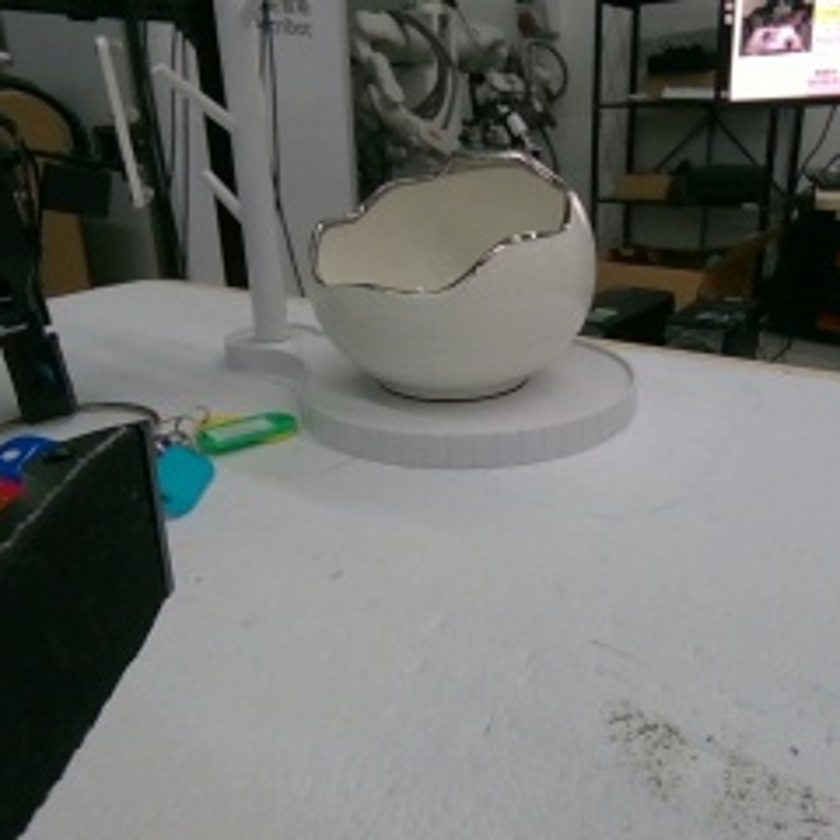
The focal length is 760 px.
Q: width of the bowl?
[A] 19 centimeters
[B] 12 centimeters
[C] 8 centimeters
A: [B] 12 centimeters
